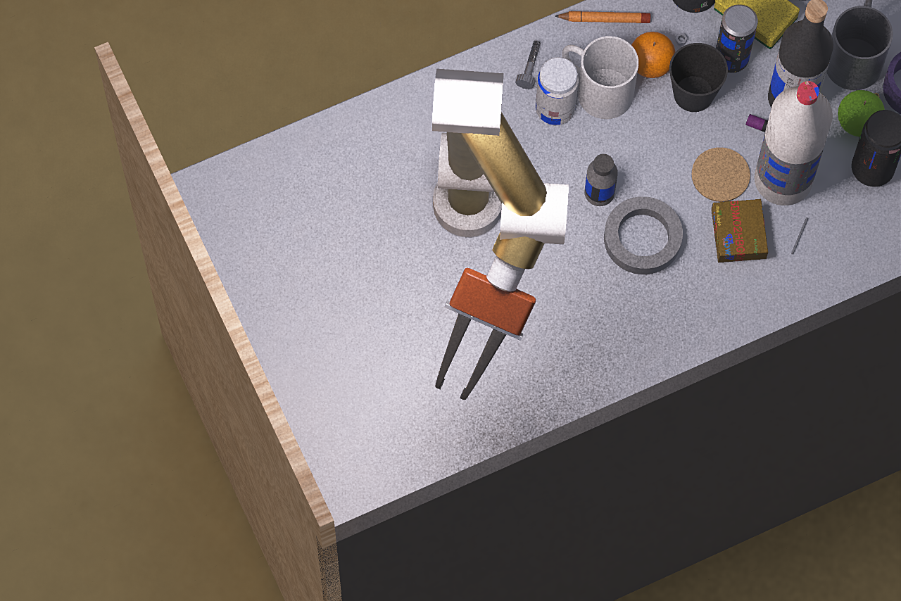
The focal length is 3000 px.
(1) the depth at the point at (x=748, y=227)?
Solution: Its depth is about 4.44 m.
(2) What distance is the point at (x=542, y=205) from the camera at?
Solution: Maybe 3.96 m.
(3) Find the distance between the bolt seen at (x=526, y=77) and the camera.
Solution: About 4.52 m from the camera.
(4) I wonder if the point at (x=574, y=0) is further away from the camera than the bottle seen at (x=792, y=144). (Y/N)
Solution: Y
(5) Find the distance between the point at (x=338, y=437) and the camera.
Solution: About 4.34 m from the camera.
